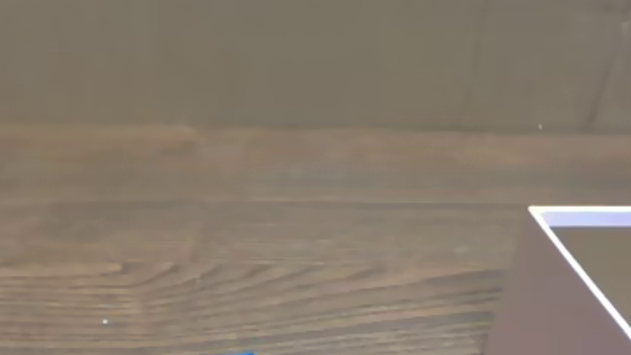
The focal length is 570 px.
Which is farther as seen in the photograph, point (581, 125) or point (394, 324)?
point (581, 125)

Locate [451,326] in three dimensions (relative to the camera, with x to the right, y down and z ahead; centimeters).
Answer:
(8.5, 9.4, 36.2)

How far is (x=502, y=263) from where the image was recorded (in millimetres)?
426

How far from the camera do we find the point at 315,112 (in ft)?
2.02

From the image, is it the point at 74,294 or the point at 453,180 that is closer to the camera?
the point at 74,294

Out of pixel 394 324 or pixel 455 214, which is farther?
pixel 455 214

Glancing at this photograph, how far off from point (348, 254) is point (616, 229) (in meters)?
0.18

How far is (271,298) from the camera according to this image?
0.37 metres

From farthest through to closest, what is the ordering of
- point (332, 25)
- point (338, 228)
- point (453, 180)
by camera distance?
1. point (332, 25)
2. point (453, 180)
3. point (338, 228)

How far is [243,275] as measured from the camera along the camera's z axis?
1.278 feet

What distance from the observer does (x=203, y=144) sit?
1.867 feet

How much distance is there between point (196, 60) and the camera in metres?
0.57

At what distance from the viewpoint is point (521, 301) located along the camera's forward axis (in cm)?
29.2

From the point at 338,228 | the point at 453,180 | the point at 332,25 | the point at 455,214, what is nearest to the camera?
the point at 338,228

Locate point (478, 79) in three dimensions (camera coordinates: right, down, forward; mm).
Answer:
(169, -102, 615)

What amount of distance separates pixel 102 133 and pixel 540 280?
1.502ft

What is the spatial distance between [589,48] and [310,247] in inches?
15.20

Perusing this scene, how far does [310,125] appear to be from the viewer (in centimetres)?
62.1

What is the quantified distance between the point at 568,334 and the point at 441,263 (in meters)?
0.17

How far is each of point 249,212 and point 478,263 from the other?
18.1cm

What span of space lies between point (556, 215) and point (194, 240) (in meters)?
0.25

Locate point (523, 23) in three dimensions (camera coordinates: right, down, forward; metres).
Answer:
(0.206, -0.153, 0.590)

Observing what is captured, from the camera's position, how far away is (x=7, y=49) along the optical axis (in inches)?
21.61
